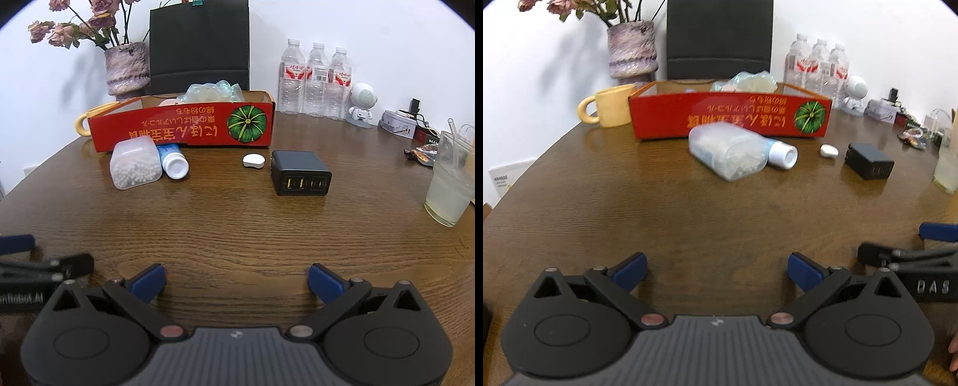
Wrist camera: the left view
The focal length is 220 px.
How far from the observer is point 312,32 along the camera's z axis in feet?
1.421

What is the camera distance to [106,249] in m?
0.172

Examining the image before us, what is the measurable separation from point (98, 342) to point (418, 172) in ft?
1.579

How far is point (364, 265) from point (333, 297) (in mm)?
85

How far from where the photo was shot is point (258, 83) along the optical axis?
557 mm

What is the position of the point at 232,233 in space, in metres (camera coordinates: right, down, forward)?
(-0.004, 0.017, 0.190)

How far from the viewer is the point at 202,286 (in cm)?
14.8

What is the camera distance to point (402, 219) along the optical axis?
204 millimetres

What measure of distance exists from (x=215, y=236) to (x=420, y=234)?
0.221 metres

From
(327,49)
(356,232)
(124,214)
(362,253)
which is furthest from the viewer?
(327,49)

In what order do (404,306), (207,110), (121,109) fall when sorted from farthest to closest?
(121,109), (207,110), (404,306)

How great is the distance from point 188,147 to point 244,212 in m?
0.196

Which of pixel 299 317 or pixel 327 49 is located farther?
pixel 327 49

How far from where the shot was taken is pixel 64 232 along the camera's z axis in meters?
0.187

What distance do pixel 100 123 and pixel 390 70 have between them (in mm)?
785

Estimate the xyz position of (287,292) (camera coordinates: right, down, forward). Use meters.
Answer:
(0.034, 0.054, 0.144)

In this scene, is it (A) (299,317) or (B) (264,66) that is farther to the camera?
(B) (264,66)

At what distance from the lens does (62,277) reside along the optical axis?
0.106 metres

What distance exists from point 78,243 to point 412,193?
0.425 meters

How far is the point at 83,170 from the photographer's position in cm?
30.4

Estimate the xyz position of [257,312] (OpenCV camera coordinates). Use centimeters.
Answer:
(1.2, 6.3, 13.2)

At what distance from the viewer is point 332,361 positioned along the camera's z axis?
0.042 metres

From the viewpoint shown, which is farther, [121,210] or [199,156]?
[199,156]
